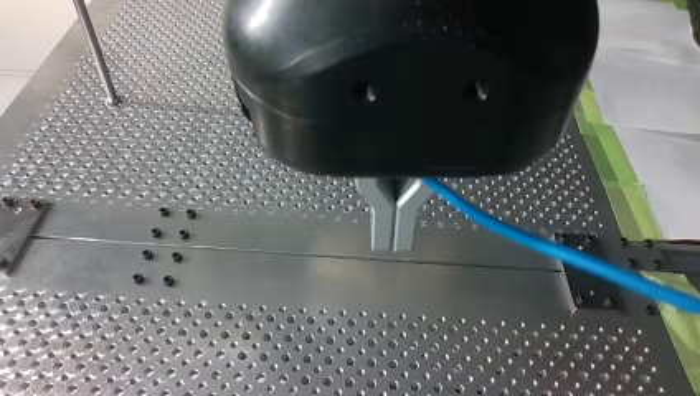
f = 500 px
the spot at pixel (230,327) depth from viewpoint: 48.4 centimeters.
depth at the spot at pixel (641,165): 67.6 centimeters.
lens-to-spot at pixel (329,350) distance: 47.4 centimeters.
closer to viewer the spot at pixel (365,273) vs the spot at pixel (222,117): The spot at pixel (365,273).
the spot at pixel (86,266) depth: 51.8 centimeters.
camera-to-spot at pixel (671,281) distance: 55.0 centimeters.
